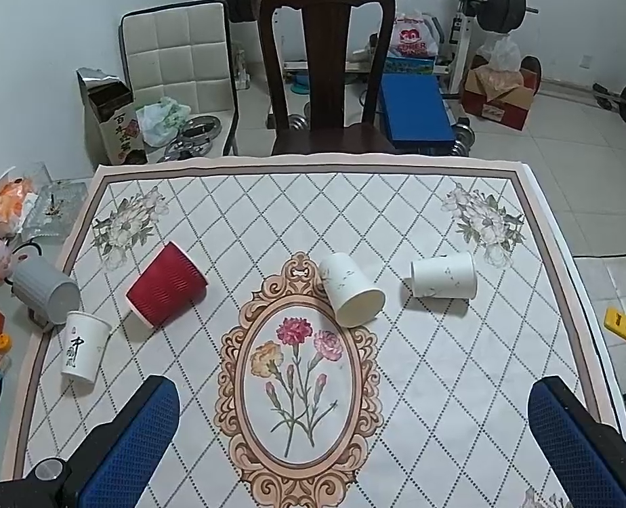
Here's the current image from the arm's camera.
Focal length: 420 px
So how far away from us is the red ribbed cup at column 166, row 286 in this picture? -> 570 mm.
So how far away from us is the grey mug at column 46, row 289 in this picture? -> 555 mm.
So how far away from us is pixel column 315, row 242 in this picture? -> 691 mm.
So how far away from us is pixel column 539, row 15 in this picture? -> 2028 mm.
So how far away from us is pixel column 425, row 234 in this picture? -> 697 mm.
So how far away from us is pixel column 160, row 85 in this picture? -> 1423 mm.
